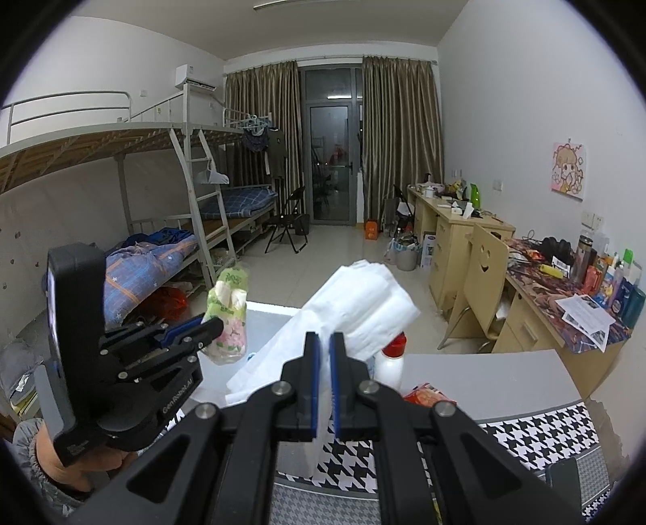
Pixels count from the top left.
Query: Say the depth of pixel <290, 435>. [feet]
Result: 0.2 feet.
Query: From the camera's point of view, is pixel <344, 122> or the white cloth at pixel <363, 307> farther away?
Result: Pixel <344, 122>.
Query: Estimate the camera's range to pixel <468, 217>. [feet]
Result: 5.1 feet.
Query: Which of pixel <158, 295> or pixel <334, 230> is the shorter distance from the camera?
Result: Pixel <158, 295>.
